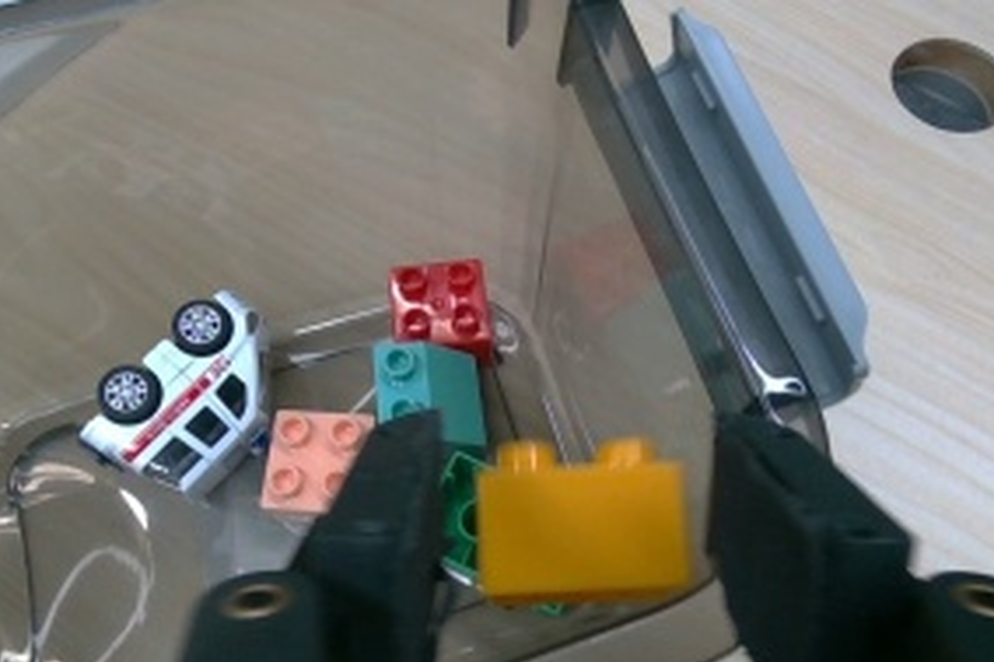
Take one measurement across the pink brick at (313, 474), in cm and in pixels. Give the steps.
True size ≈ 3.1 cm
Edges: (307, 513), (324, 413)
Size in the image = √((324 − 307)² + (513 − 413)²) = 101 px
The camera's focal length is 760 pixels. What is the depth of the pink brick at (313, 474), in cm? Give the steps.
Distance = focal length × true size / size in the image = 760 × 3.1 / 101 = 23.3 cm
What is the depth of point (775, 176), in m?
0.148
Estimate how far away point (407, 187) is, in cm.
28.9
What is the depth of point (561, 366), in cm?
25.5
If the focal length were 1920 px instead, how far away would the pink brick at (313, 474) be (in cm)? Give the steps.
Distance = focal length × true size / size in the image = 1920 × 3.1 / 101 = 58.9 cm
